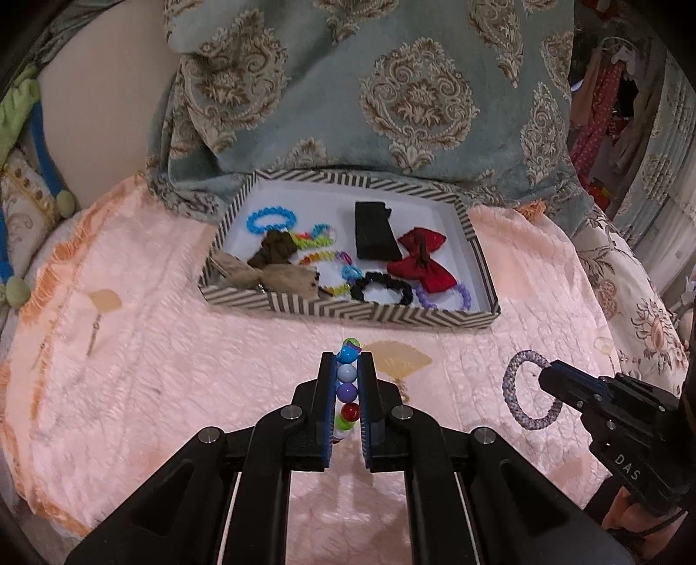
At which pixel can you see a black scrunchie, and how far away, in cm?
(383, 289), 30.7 cm

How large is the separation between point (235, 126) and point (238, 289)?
0.280 meters

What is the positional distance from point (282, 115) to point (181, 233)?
0.245 meters

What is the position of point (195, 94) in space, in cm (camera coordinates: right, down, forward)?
(-21.7, -28.1, 25.6)

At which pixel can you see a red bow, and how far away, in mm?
(420,261), 317 mm

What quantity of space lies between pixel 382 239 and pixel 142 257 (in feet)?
1.095

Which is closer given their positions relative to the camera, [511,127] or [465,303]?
[465,303]

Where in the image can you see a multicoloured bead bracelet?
[347, 383]

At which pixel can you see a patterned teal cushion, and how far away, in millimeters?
(370, 87), 334 millimeters

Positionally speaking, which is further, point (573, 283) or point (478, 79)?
point (573, 283)

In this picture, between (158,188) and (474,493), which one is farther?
(158,188)

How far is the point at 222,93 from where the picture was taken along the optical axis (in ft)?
0.961

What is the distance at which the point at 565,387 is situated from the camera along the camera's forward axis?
0.407 ft

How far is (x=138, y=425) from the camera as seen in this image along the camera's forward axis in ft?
0.530

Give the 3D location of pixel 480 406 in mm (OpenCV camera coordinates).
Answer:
(133, 116, 228)

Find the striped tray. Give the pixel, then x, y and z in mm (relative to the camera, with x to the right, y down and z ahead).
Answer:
(348, 310), at (0, 18, 263)

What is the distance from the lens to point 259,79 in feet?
0.998

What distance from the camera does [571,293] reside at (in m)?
0.358

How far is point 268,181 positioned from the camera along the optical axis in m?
0.384

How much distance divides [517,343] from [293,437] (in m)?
0.312

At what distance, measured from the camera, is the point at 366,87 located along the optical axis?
1.095 ft

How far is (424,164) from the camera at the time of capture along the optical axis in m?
0.407
